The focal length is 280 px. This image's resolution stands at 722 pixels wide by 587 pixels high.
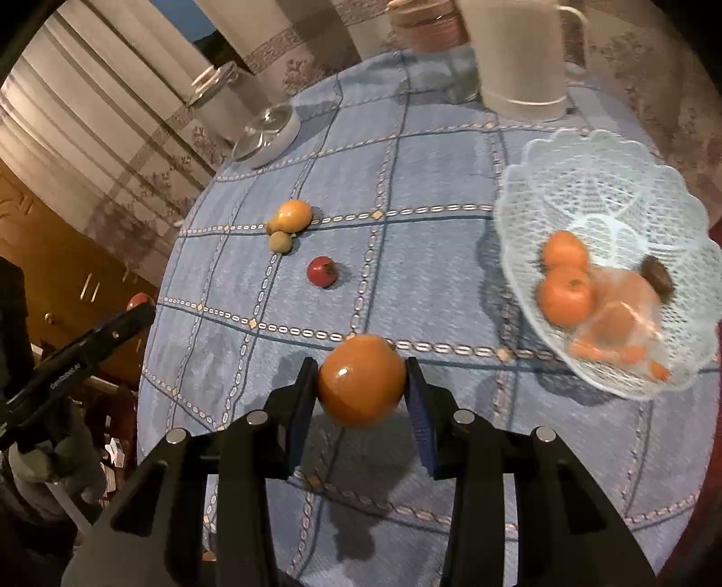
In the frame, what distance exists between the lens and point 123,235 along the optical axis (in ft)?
3.697

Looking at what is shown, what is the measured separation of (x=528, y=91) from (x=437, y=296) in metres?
0.269

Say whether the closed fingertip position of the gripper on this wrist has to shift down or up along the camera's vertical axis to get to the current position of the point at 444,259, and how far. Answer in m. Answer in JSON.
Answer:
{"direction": "up", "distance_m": 0.067}

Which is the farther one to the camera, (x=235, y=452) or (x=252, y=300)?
(x=252, y=300)

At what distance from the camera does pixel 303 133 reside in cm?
42.3

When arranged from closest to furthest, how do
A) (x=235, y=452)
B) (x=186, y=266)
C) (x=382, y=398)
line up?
1. (x=235, y=452)
2. (x=382, y=398)
3. (x=186, y=266)

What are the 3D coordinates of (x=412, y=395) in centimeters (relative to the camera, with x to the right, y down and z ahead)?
(2.1, 3.8, 10.0)

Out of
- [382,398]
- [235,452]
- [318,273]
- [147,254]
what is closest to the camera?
[235,452]

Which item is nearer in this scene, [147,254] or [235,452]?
[235,452]

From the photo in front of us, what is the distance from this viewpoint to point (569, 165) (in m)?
0.170

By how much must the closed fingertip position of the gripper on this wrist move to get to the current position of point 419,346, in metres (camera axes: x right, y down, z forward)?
(0.046, 0.002, 0.080)

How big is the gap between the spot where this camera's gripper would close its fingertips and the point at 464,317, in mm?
110

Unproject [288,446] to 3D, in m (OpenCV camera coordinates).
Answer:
(-0.020, 0.043, 0.070)

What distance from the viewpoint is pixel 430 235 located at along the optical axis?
0.241 m

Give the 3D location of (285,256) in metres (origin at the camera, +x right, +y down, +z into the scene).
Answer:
(-0.084, -0.046, 0.314)

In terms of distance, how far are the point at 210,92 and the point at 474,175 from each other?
396mm

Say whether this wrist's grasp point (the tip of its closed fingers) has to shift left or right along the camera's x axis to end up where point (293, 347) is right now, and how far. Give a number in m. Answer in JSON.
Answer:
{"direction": "left", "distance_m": 0.063}

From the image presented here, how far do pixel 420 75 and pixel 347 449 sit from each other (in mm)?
516

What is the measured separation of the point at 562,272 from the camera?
0.137 metres

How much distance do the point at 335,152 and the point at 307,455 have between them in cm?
36.7

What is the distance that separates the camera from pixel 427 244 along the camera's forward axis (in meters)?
0.240

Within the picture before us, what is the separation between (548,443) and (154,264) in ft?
6.144

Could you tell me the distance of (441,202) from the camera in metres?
0.247

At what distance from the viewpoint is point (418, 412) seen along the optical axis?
0.090 metres

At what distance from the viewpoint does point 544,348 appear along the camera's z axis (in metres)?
0.165

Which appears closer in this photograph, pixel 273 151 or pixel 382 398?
pixel 382 398

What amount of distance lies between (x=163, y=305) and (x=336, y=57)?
0.592m
